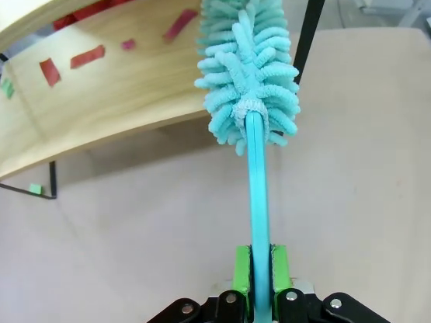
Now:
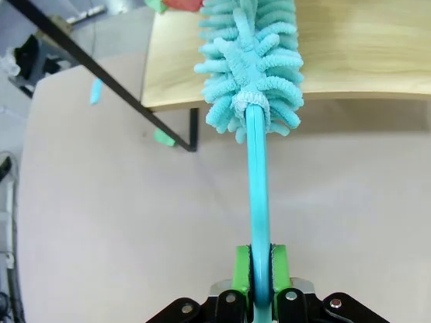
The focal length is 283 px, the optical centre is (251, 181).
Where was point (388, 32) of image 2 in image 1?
[139, 69]
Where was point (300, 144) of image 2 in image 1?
[128, 177]
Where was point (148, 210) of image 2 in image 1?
[34, 251]
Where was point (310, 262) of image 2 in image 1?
[150, 279]
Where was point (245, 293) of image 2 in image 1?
on the gripper
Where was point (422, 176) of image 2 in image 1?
[246, 183]
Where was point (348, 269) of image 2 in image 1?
[184, 281]
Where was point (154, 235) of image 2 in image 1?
[41, 271]
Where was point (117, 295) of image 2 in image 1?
out of view
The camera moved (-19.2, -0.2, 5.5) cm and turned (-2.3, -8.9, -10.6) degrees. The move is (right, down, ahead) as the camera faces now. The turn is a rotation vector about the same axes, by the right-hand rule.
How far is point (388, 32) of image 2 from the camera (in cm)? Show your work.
Match in image 1: (139, 69)
Lens distortion: too large to triangulate
Depth ~ 23.4 cm
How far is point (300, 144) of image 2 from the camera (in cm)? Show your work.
Match in image 1: (128, 177)
Lens distortion: too large to triangulate
Depth ~ 39.1 cm
